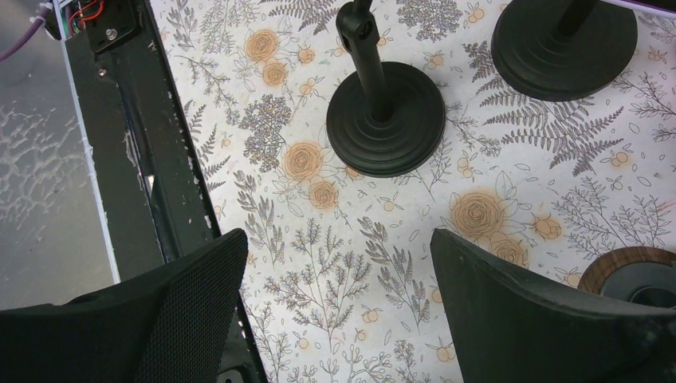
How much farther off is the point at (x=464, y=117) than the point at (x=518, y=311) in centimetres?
Looks like 24.0 cm.
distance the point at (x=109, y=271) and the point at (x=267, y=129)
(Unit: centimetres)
roughly 23.4 cm
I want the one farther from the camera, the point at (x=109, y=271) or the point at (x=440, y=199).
That's the point at (x=109, y=271).
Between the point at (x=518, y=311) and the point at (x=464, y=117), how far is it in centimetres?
Roughly 26.9 cm.
